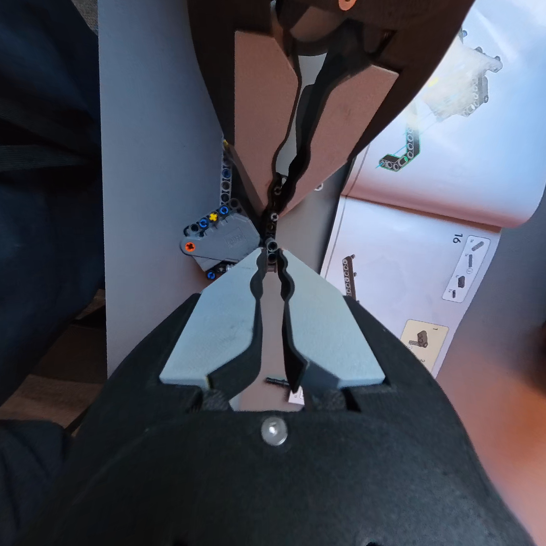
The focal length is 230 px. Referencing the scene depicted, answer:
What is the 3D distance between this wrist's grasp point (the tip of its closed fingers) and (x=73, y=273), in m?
0.205

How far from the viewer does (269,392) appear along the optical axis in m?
0.228

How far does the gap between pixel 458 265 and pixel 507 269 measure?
0.040 metres

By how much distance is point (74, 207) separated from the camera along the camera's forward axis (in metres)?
0.215

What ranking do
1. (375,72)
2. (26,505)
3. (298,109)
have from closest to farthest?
(375,72), (298,109), (26,505)

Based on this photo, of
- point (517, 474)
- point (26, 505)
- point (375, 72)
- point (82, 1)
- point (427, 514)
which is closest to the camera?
point (427, 514)

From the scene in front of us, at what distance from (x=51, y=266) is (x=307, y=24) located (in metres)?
0.248

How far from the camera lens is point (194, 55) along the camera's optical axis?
164 mm

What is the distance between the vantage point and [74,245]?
0.715 ft

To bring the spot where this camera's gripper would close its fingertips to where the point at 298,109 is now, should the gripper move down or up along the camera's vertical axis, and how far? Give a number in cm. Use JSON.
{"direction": "up", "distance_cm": 9.1}

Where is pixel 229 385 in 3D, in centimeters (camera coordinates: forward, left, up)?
(6.8, 1.3, -3.3)

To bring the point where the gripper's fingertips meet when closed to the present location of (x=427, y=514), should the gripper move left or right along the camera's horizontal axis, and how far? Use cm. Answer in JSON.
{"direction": "right", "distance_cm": 2.7}

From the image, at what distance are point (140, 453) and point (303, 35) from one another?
0.154 m

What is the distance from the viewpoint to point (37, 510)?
174mm

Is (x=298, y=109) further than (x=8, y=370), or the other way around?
(x=8, y=370)

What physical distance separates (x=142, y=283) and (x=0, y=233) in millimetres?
93

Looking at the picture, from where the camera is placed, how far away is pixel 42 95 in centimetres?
16.6

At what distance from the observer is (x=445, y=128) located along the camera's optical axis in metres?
0.152

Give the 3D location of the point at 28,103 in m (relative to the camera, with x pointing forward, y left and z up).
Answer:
(0.162, 0.173, 0.119)

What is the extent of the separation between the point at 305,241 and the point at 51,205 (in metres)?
0.217

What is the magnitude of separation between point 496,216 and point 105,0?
0.313 m

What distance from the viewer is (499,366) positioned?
0.677 feet

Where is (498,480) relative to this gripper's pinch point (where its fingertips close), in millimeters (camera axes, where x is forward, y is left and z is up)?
(85, -234, -229)

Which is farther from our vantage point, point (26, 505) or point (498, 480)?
point (498, 480)

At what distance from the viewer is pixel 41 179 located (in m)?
0.184

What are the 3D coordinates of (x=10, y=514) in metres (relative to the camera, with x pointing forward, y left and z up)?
(0.162, 0.186, -0.171)

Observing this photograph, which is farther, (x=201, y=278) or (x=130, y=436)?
(x=201, y=278)
